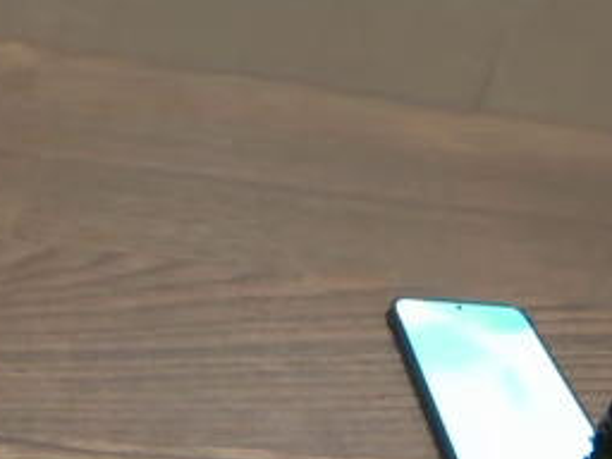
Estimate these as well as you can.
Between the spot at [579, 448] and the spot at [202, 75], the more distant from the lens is the spot at [202, 75].
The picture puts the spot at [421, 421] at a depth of 35.1 cm.
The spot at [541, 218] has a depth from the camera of 53.6 cm.
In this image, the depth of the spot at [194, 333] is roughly 36.0 cm.
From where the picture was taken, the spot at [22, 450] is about 28.5 cm away.
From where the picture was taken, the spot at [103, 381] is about 32.3 cm away.
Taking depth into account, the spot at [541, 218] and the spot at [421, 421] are 23.2 cm apart.
